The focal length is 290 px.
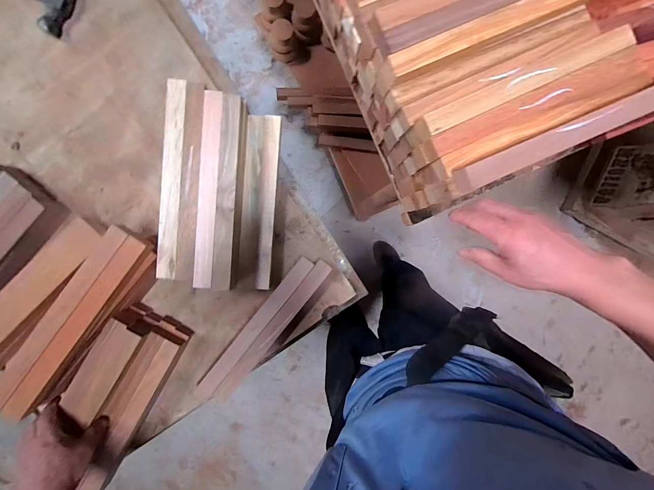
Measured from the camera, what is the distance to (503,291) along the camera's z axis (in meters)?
1.35

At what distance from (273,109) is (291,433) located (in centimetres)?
145.1

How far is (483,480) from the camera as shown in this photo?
0.20 m

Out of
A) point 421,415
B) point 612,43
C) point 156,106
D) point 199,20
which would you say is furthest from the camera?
point 199,20

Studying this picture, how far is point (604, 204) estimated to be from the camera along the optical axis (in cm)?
128.4

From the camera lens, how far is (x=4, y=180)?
49.4 cm

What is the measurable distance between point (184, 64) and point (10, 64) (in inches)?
12.12

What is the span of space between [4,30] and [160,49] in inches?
10.58

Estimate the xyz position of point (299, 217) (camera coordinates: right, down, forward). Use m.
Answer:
(-0.054, -0.055, 0.587)

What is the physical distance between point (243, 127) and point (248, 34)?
3.486ft

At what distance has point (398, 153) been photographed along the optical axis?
1.695ft

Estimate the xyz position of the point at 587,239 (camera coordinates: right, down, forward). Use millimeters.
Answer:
(1213, -25, 1366)

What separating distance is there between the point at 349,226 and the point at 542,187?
3.015 feet

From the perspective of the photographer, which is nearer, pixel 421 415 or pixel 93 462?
pixel 421 415

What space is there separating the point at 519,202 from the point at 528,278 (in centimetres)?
130.9

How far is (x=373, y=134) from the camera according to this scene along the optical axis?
23.23 inches

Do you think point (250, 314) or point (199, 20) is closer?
point (250, 314)

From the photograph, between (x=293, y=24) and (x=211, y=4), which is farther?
(x=211, y=4)

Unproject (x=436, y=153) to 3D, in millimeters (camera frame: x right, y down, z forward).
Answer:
(149, -124, 399)

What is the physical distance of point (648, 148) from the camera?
117.2cm

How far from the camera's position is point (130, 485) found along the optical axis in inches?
47.04

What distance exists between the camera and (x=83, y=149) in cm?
55.5

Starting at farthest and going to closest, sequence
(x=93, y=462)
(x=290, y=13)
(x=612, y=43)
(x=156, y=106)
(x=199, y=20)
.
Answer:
1. (x=199, y=20)
2. (x=290, y=13)
3. (x=156, y=106)
4. (x=93, y=462)
5. (x=612, y=43)
